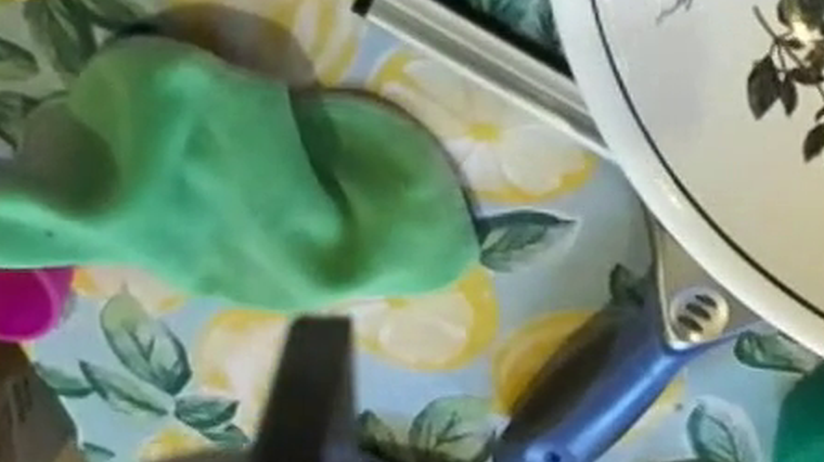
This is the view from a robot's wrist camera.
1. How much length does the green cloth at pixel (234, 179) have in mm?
174
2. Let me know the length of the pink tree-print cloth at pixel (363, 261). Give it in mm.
Not visible
